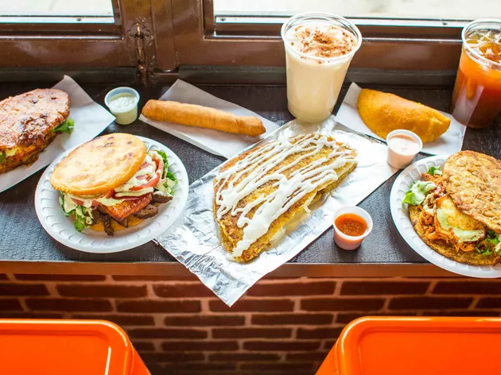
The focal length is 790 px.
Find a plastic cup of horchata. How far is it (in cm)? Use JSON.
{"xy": [317, 62], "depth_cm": 117.0}
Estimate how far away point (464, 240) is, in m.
1.070
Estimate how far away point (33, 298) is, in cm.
125.3
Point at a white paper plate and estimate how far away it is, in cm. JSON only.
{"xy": [119, 237], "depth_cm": 109.6}
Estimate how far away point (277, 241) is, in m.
1.111
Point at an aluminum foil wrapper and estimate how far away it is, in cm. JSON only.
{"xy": [205, 231], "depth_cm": 111.9}
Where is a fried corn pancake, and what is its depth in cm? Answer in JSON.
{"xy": [274, 187], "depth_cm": 115.3}
